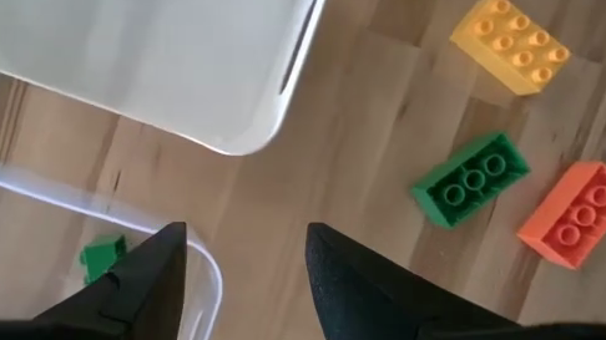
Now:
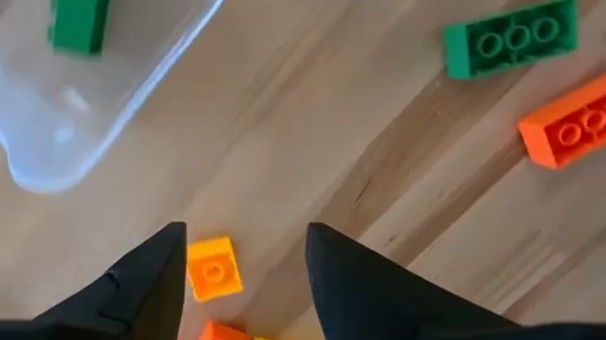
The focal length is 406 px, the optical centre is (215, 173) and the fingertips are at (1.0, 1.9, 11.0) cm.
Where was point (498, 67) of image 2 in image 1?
[470, 208]
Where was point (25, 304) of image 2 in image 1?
out of view
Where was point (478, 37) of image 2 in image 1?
[441, 192]
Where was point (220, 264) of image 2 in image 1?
out of view
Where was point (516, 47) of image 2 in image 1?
[477, 188]
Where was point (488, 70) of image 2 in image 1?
[463, 213]
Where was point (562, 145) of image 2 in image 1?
[567, 245]
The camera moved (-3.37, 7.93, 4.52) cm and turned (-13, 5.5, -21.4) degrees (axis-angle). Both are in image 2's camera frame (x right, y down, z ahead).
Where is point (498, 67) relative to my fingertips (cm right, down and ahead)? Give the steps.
Match in image 1: (470, 208)
Lens distortion: small
Without the rotation = (470, 208) rotated by (13, -5.5, 21.4) degrees = (404, 196)
Disparity in y = 196 - 67 = 129 px
Pixels from centre = 196 - 173 = 23 px
Depth = (focal length · move down - pixels from centre · move ahead) / disparity = (406 · 7.93 - 23 · 4.52) / 129 = (3219.58 - 103.96) / 129 = 3115.62 / 129 = 24.2 cm
Right of the camera ≈ 17.1 cm
Down from the camera ≈ -6.4 cm
From the fingertips = (right, down, depth) - fingertips = (17.1, -6.4, 24.2) - (1.0, 1.9, 11.0) = (16.1, -8.3, 13.2) cm
Is that point where the fingertips would close? no
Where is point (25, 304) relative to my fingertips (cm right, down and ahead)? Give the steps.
Match in image 1: out of view, so can't triangulate
Estimated depth ≈ 28.9 cm
Right of the camera ≈ -13.7 cm
Down from the camera ≈ 9.4 cm
From the fingertips = (right, down, depth) - fingertips = (-13.7, 9.4, 28.9) - (1.0, 1.9, 11.0) = (-14.7, 7.5, 17.9) cm
Is that point where the fingertips would close? no
